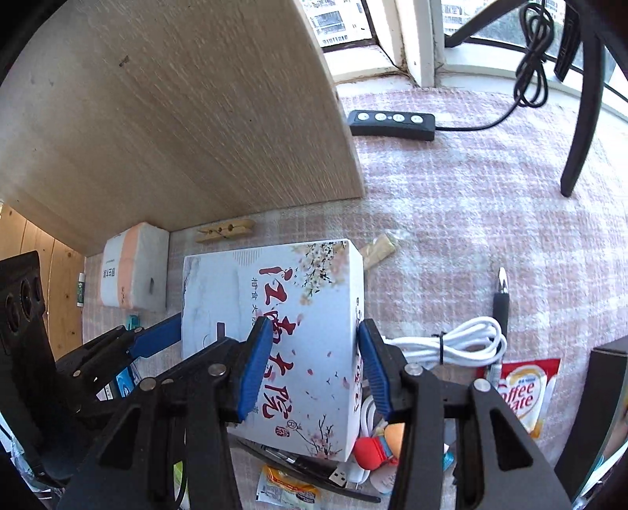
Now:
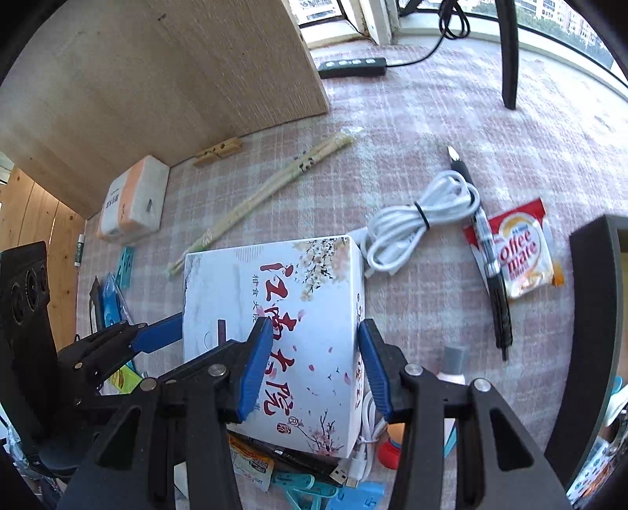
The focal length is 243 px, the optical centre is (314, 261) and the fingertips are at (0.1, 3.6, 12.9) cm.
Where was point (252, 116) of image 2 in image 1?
[265, 193]
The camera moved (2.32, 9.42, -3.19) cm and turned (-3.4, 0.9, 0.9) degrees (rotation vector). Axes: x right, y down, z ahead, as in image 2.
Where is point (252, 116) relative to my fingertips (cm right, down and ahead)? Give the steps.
Match in image 1: (265, 193)
Lens distortion: too large to triangulate
Depth ≈ 23.3 cm
Right of the camera ≈ -7.0 cm
Down from the camera ≈ -16.5 cm
From the fingertips = (right, down, depth) − fingertips = (-7.0, -16.5, 23.3) − (0.1, 3.6, 12.9) = (-7.1, -20.1, 10.4) cm
Would closing now pinch that exact spot? no
